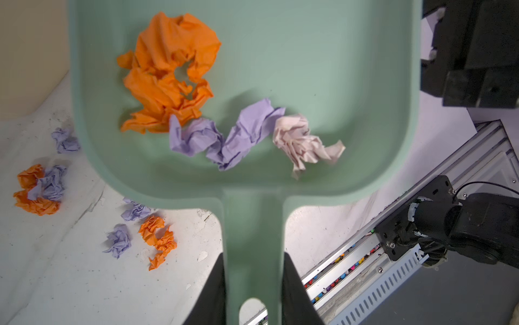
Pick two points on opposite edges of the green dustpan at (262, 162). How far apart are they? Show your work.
True size ≈ 12.4 cm
Edge pixels: (90, 162), (400, 162)
Size in the image = 400 − 90 = 310 px
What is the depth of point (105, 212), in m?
0.263
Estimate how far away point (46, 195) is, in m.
0.238
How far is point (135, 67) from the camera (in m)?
0.088
